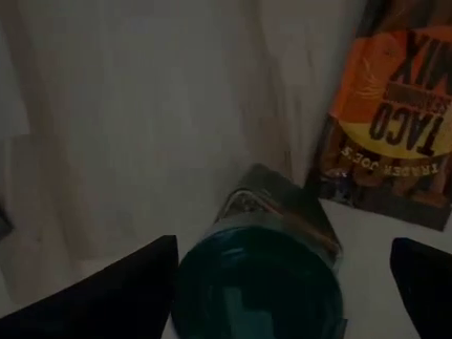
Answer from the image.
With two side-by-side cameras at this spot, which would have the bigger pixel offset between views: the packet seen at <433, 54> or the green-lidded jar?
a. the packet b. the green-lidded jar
b. the green-lidded jar

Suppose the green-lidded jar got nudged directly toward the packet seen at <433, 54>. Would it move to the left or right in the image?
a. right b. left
a. right

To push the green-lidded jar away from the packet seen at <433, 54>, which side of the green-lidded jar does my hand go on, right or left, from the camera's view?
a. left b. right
b. right

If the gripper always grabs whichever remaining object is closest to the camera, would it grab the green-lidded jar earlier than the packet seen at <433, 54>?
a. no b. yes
b. yes

